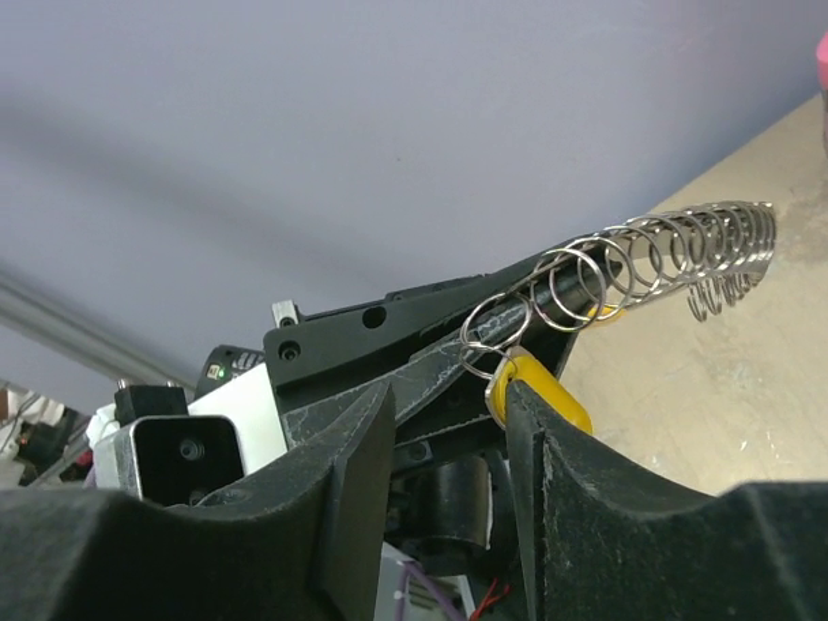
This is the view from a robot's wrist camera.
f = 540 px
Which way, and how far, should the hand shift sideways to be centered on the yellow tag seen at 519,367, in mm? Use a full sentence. The sideways correction needed to align the end effector with the yellow tag seen at 519,367 is 25 mm right.
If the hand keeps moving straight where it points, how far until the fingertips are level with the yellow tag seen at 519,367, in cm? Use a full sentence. The axial distance from the jaws to the yellow tag seen at 519,367 is 1.7 cm.
